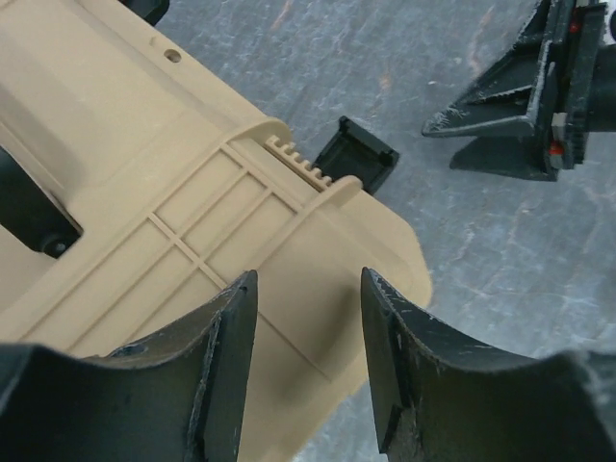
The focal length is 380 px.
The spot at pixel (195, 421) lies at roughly 7 cm from the camera.
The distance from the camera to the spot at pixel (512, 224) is 39 cm.
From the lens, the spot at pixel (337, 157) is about 27 cm away.
